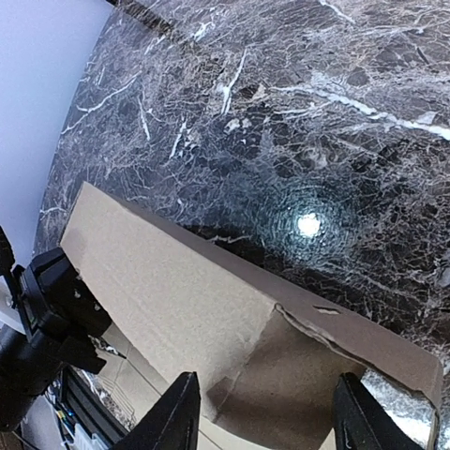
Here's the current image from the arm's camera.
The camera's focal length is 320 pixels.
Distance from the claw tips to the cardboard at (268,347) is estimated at 0.015 metres.
